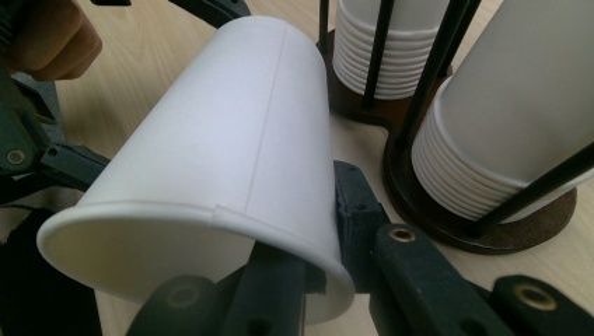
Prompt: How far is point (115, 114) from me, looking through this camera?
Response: The distance between the lens and point (115, 114) is 23.2 cm.

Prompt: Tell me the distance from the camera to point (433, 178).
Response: Judging by eye, point (433, 178) is 16.4 cm from the camera.

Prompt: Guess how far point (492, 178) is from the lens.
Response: From where the picture was taken, point (492, 178) is about 13.2 cm away.

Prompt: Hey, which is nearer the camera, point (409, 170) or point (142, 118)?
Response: From the camera's viewpoint, the closer of point (409, 170) and point (142, 118) is point (409, 170).

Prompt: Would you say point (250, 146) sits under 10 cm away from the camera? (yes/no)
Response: Yes.

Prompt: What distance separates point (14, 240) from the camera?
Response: In camera coordinates, point (14, 240) has a depth of 18.3 cm.

